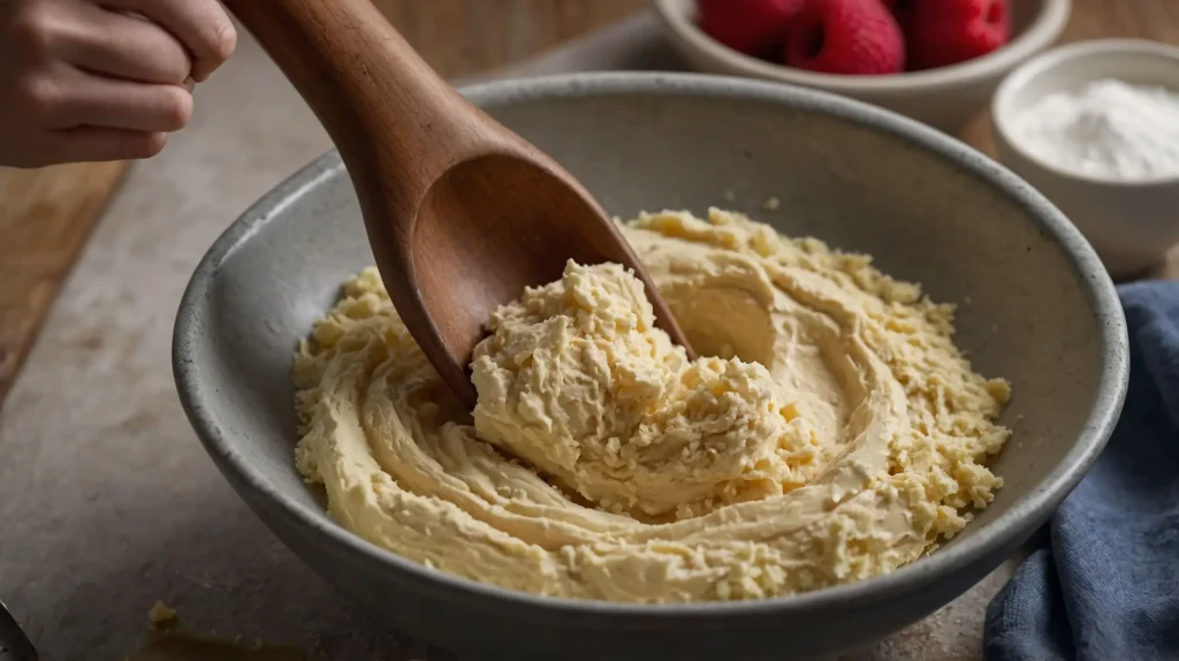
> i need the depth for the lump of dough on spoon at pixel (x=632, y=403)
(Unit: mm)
496 mm
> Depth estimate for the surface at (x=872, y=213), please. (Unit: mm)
588 mm
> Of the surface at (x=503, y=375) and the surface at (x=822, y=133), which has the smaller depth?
the surface at (x=503, y=375)
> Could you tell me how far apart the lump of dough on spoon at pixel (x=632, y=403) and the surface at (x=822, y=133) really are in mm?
133 mm
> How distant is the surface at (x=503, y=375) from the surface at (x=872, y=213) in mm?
148 mm
